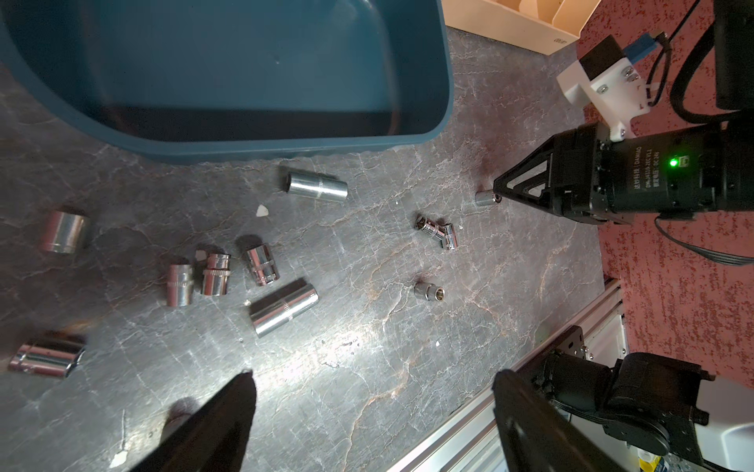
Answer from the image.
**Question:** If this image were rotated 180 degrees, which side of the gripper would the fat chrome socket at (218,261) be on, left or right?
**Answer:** right

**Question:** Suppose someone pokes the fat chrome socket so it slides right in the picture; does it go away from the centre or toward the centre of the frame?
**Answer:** toward the centre

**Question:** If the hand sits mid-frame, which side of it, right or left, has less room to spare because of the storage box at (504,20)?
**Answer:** right

